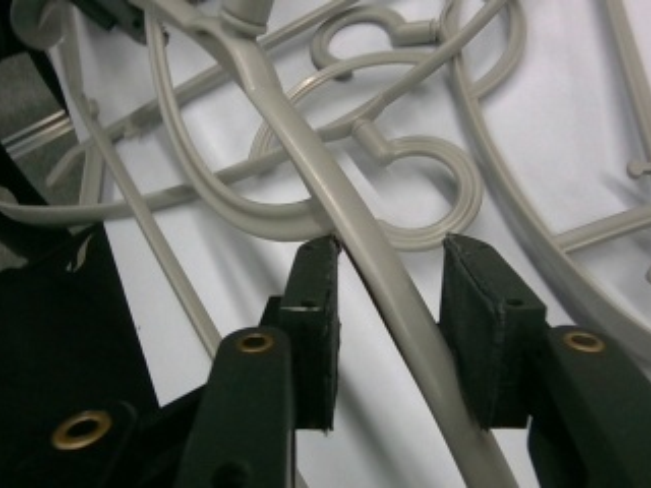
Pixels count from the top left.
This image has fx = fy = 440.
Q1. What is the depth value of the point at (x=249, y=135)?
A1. It's about 27.1 cm away.

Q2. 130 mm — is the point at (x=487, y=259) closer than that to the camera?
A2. yes

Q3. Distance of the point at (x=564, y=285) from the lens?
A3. The point at (x=564, y=285) sits about 19.3 cm away.

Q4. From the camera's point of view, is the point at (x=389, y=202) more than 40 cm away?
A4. no

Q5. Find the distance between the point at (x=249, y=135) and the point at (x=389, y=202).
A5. 9.9 cm

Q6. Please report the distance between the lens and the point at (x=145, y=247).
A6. The depth is 24.8 cm.

